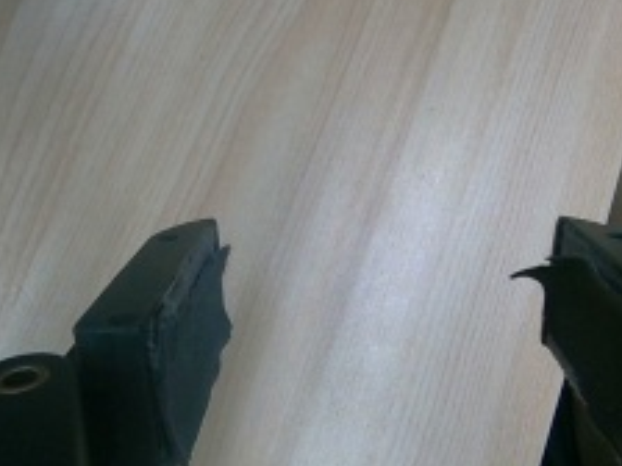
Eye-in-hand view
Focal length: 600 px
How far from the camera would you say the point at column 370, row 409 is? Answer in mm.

It's roughly 187mm from the lens.

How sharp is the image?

The image is somewhat soft and grainy, with limited fine detail.

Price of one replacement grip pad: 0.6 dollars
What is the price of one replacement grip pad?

One replacement grip pad costs 0.6 dollars.

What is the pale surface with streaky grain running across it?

A wood-grain tabletop

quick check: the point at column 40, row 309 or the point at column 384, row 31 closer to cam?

It's the point at column 40, row 309.

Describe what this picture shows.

Two dark gripper fingers with ragged inner edges are held open over a bare, light wood-grain surface.

